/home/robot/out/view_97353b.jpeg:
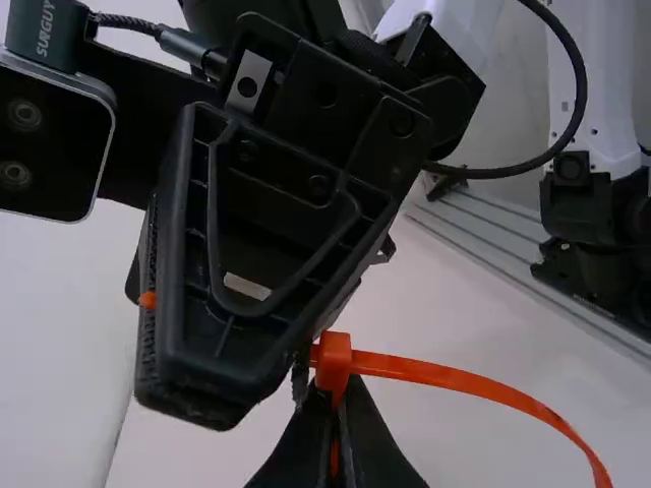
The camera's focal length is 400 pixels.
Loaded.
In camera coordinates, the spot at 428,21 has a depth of 21.5 centimeters.
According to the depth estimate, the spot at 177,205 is 7.6 centimeters from the camera.
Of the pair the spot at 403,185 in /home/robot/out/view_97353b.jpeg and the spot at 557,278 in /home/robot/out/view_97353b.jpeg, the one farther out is the spot at 557,278 in /home/robot/out/view_97353b.jpeg.
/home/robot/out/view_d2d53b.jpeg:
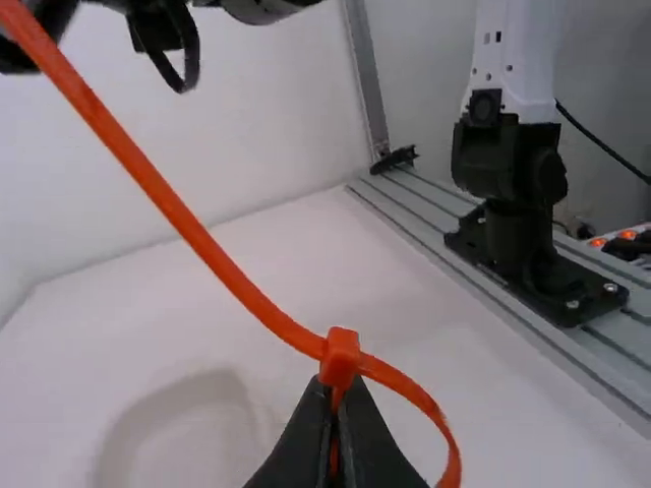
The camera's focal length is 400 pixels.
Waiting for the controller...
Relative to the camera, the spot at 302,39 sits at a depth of 77.9 centimeters.
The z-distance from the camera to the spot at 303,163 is 87.6 centimeters.
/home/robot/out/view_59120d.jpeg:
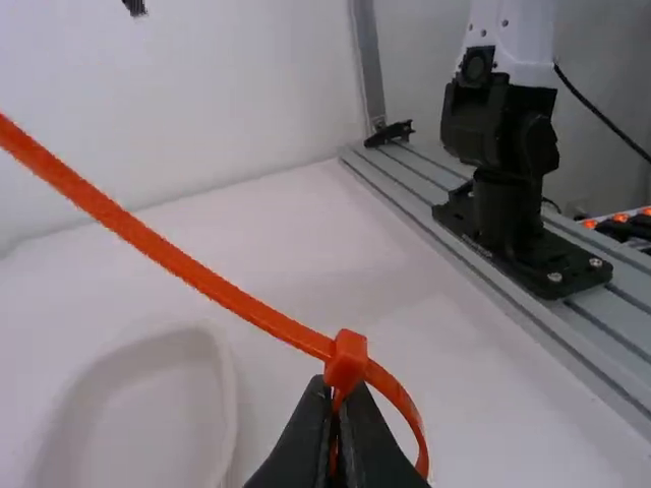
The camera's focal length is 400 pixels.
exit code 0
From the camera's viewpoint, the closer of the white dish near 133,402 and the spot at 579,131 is the white dish near 133,402.
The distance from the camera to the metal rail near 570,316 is 30.9 centimeters.
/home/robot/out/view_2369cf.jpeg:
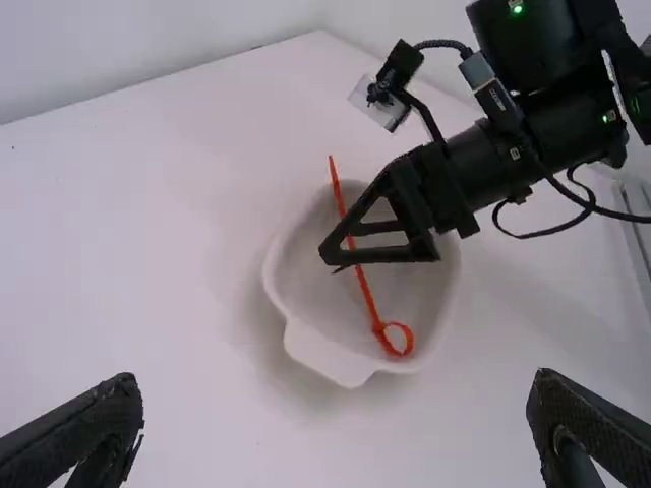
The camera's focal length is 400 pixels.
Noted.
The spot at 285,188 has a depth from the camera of 41.9 centimeters.
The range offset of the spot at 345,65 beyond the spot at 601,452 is 67.7 centimeters.
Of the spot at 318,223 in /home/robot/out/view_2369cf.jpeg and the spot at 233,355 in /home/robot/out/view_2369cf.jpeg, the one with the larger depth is the spot at 318,223 in /home/robot/out/view_2369cf.jpeg.
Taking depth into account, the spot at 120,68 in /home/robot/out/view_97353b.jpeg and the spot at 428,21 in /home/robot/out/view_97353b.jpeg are 16.5 centimeters apart.
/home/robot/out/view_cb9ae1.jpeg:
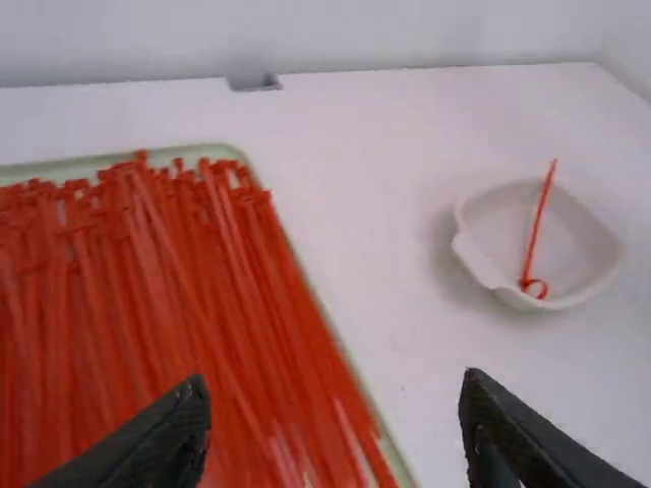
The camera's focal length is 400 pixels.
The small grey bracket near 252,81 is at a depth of 50.4 centimeters.
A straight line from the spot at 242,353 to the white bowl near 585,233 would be 39.6 centimeters long.
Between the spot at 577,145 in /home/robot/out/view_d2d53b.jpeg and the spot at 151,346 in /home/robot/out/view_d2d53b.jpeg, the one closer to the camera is the spot at 151,346 in /home/robot/out/view_d2d53b.jpeg.
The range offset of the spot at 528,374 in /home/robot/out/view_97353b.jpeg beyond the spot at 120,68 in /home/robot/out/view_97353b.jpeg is 31.8 centimeters.
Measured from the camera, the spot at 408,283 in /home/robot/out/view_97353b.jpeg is 68.9 centimeters away.
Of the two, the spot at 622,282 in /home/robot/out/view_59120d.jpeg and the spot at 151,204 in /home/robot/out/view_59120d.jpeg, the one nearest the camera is the spot at 622,282 in /home/robot/out/view_59120d.jpeg.
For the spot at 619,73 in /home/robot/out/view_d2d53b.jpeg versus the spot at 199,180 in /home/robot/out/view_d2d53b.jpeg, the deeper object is the spot at 619,73 in /home/robot/out/view_d2d53b.jpeg.
